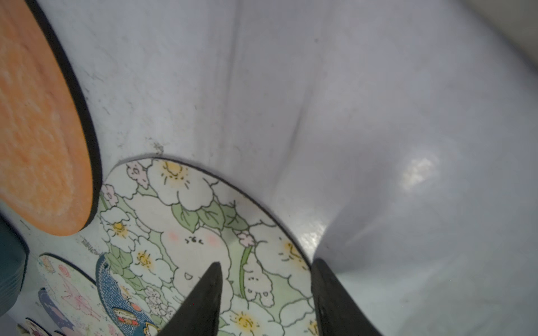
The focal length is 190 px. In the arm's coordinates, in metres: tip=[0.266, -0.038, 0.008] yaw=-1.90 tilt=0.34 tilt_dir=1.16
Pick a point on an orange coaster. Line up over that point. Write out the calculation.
Orange coaster: pixel (49, 149)
Spot straight below the gripper: (268, 267)
Gap right in the picture ≈ -0.148 m
Gap up in the picture ≈ 0.043 m
Picture right, in the arm's axes = (cos(yaw), sin(yaw)) = (cos(-1.90), sin(-1.90)) = (-0.323, -0.946)
Picture up, in the arm's axes = (-sin(yaw), cos(yaw)) = (0.946, -0.323)
Move = gap right · picture right + gap up · picture up = -0.148 · (-0.323, -0.946) + 0.043 · (0.946, -0.323) = (0.088, 0.126) m
Target = tip + move = (0.266, -0.038) + (0.088, 0.126) = (0.354, 0.088) m
Length of the move = √(0.088² + 0.126²) = 0.154 m
Lined up before the move (within 0.02 m)? 0.154 ≥ 0.02, so no
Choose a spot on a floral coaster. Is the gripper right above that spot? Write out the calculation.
Floral coaster: pixel (178, 221)
Spot straight below the gripper: (268, 267)
Gap right in the picture ≈ -0.055 m
Gap up in the picture ≈ 0.013 m
Picture right, in the arm's axes = (cos(yaw), sin(yaw)) = (cos(-1.90), sin(-1.90)) = (-0.323, -0.946)
Picture up, in the arm's axes = (-sin(yaw), cos(yaw)) = (0.946, -0.323)
Move = gap right · picture right + gap up · picture up = -0.055 · (-0.323, -0.946) + 0.013 · (0.946, -0.323) = (0.030, 0.048) m
Target = tip + move = (0.266, -0.038) + (0.030, 0.048) = (0.296, 0.010) m
Length of the move = √(0.030² + 0.048²) = 0.057 m
Lined up (within 0.02 m)? 0.057 ≥ 0.02, so no
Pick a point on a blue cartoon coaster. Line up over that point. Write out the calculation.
Blue cartoon coaster: pixel (124, 305)
Spot straight below the gripper: (268, 267)
Gap right in the picture ≈ -0.150 m
Gap up in the picture ≈ -0.111 m
Picture right, in the arm's axes = (cos(yaw), sin(yaw)) = (cos(-1.90), sin(-1.90)) = (-0.323, -0.946)
Picture up, in the arm's axes = (-sin(yaw), cos(yaw)) = (0.946, -0.323)
Move = gap right · picture right + gap up · picture up = -0.150 · (-0.323, -0.946) + (-0.111) · (0.946, -0.323) = (-0.057, 0.178) m
Target = tip + move = (0.266, -0.038) + (-0.057, 0.178) = (0.209, 0.140) m
Length of the move = √((-0.057)² + 0.178²) = 0.187 m
Lined up before the move (within 0.02 m)? 0.187 ≥ 0.02, so no
